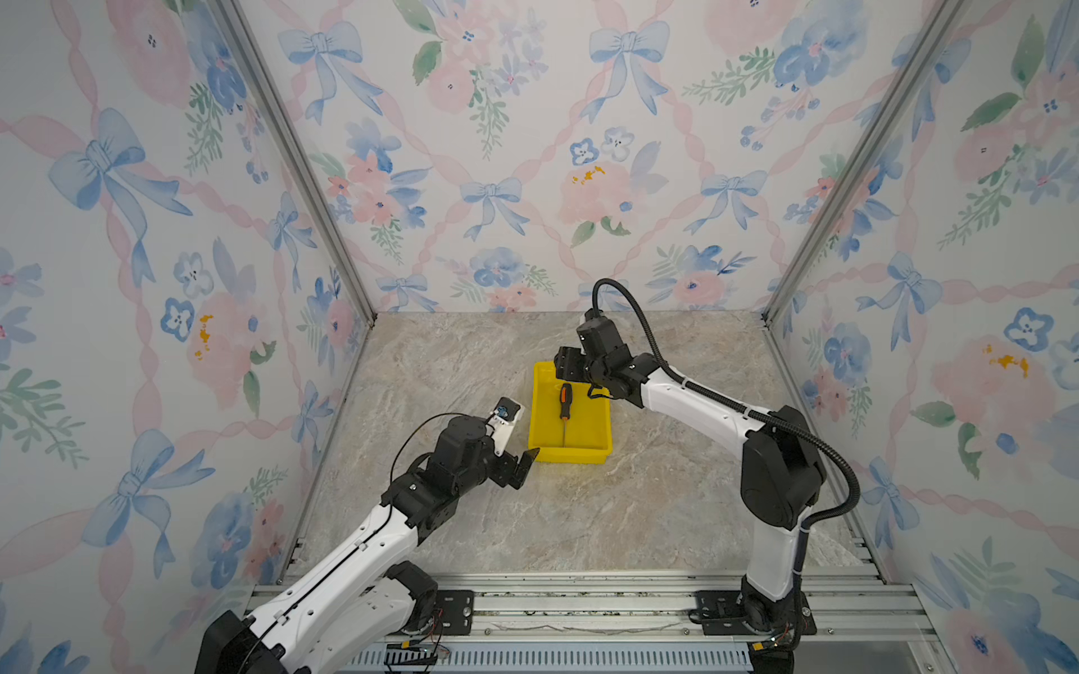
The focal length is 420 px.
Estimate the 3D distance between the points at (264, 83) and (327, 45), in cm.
13.7
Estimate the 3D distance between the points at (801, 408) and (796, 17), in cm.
81.5
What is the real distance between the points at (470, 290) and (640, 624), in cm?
89.5
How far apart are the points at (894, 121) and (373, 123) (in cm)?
102.7
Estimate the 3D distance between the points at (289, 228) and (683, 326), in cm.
100.5
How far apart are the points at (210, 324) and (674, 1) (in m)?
0.931
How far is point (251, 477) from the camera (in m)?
0.765
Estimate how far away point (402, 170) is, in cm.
93.0
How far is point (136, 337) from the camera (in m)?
0.537
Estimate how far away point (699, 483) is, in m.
0.913
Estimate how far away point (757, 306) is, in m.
1.244
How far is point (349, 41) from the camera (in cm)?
74.9
